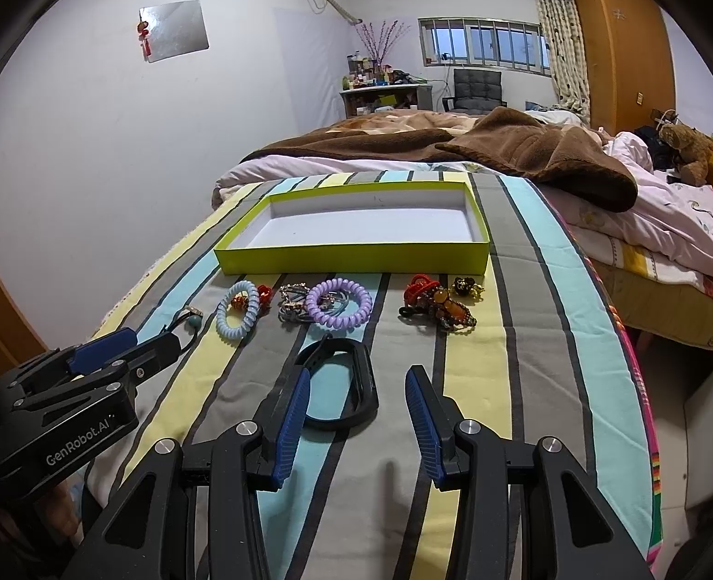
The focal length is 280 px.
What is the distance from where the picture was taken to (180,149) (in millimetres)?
1101

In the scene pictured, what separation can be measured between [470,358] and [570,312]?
104 millimetres

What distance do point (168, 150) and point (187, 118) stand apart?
0.20 m

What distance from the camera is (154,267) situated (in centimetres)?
35.8

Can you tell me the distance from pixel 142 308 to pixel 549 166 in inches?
29.23

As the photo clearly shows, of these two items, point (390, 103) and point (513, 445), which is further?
point (390, 103)

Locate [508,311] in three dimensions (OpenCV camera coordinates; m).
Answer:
(0.121, 0.016, 0.202)

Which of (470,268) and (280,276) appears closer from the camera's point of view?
(470,268)

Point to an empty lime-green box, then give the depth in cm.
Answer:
[353, 258], 25.5 cm

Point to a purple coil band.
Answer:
(339, 302)

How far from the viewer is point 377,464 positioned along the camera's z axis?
133 millimetres

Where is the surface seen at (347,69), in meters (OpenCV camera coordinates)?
(-0.080, -2.143, 2.136)

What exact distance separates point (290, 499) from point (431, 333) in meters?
0.14

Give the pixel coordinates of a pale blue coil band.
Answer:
[237, 316]

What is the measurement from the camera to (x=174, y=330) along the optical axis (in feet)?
0.81

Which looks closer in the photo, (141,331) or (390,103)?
(141,331)

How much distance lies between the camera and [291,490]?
12.4cm

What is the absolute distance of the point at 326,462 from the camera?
5.37 inches

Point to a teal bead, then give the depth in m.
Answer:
(191, 323), 0.238 m

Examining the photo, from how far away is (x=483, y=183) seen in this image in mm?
408

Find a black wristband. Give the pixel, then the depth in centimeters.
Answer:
[341, 383], 17.9 centimeters

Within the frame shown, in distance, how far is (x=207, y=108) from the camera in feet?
3.76
